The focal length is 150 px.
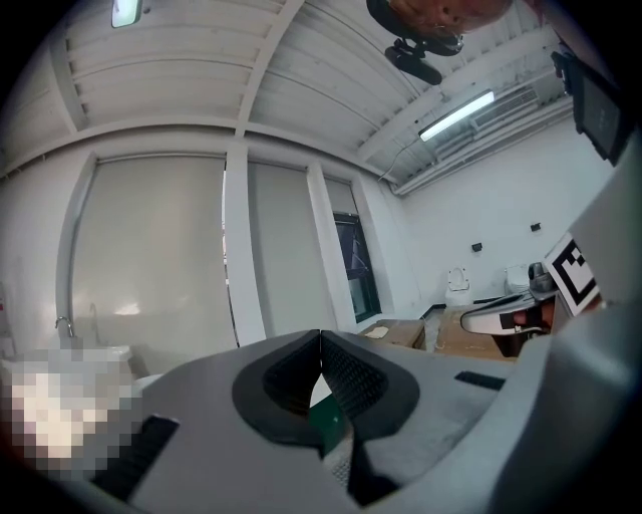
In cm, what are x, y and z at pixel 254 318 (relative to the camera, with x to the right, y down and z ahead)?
(-49.9, 47.7, 106.4)

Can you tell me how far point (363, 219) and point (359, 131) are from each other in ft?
4.17

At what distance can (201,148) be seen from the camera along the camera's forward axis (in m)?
1.12

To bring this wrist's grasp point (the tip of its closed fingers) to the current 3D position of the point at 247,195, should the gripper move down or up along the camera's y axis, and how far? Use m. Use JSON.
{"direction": "up", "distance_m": 0.625}

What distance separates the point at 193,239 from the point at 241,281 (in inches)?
21.63

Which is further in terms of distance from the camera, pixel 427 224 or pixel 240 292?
pixel 427 224

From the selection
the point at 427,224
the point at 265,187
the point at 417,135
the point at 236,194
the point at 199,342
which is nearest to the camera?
the point at 199,342

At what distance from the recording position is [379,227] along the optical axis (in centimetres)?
214.9

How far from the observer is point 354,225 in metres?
2.29

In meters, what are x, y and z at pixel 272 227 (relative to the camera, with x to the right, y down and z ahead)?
(-0.473, -0.292, 1.472)

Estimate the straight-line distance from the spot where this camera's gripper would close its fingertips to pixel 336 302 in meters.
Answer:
1.54

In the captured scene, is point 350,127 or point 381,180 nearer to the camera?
point 350,127

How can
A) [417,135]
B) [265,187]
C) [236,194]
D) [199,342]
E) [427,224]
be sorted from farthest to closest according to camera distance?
[427,224], [417,135], [265,187], [236,194], [199,342]

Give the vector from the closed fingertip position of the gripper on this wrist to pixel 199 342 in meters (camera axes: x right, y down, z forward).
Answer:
(-0.922, 0.604, 0.772)

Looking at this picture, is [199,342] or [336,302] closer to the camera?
[199,342]

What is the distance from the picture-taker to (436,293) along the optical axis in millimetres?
2534

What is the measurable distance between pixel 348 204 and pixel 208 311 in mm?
2179

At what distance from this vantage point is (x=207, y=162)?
3.934 ft

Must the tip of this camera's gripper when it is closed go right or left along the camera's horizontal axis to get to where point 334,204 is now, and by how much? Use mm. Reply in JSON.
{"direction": "right", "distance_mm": 201}

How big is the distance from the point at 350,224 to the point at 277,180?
1.22 meters

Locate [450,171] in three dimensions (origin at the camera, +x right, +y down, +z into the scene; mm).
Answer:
(2456, -1599, 2090)

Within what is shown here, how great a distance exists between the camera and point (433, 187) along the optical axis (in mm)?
2451

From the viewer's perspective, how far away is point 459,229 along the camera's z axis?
7.123 feet

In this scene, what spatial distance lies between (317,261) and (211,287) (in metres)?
1.06

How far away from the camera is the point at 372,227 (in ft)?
6.98

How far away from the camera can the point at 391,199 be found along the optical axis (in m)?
2.66

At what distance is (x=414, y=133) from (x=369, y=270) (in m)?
2.25
